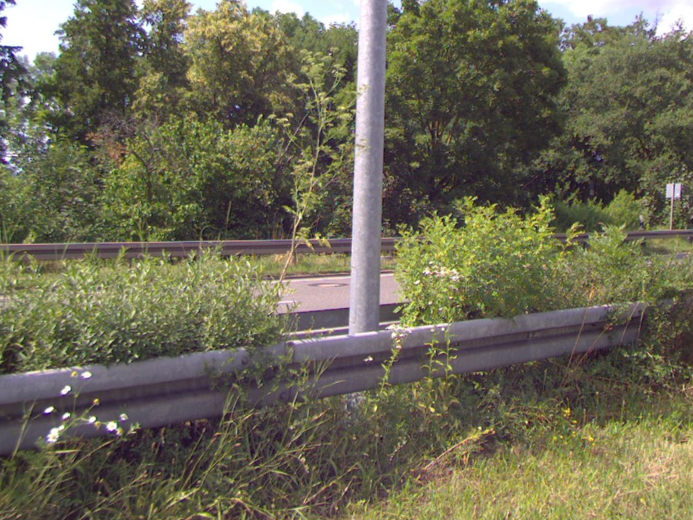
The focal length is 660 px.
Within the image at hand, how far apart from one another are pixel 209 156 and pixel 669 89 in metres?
24.1

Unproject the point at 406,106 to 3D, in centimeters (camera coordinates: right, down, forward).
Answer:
(200, -489, 2179)

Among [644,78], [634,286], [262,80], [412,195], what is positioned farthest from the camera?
[262,80]

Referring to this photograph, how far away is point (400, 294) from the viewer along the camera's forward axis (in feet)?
14.4

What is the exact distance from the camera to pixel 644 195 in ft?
101

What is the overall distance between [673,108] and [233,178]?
75.1 ft

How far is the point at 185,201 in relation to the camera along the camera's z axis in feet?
56.0

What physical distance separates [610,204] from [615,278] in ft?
80.6

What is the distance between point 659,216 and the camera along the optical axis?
3081 centimetres

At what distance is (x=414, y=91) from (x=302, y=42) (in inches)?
756

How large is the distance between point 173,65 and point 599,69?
2389 cm

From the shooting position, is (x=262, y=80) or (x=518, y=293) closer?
(x=518, y=293)

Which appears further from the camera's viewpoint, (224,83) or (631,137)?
(631,137)

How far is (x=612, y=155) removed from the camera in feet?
109

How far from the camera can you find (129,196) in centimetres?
1952

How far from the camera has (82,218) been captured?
56.3 feet

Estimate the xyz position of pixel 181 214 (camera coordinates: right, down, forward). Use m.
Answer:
(-4.39, -1.17, 17.53)

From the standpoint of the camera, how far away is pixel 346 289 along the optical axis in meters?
3.69

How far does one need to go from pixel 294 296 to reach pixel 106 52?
3048cm

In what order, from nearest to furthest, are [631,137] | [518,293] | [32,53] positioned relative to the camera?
[518,293] → [631,137] → [32,53]

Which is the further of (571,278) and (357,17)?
(571,278)

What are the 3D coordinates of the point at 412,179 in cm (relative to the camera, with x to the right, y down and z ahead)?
(213, -252, 2145)

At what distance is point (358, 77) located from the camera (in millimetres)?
3173
